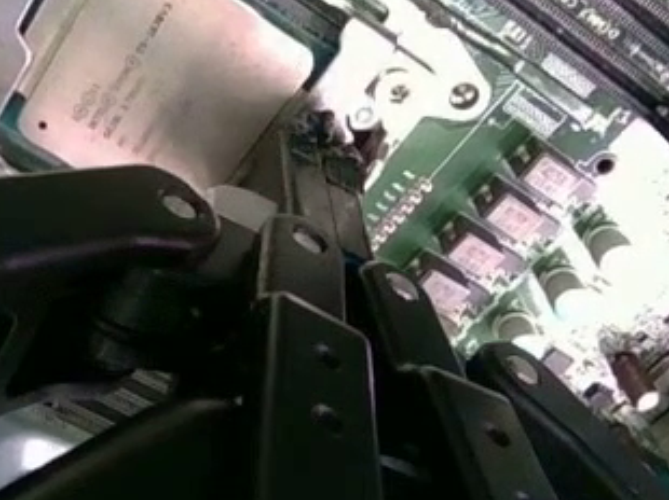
nearest pick (the point at 266,20, the point at 415,151) ... point at 266,20
the point at 126,95 depth (cm) ... 14.5
distant one of the point at 594,3, the point at 266,397 ... point at 594,3
straight-line distance the point at 126,95 to the point at 415,151 (cm) ... 5.5
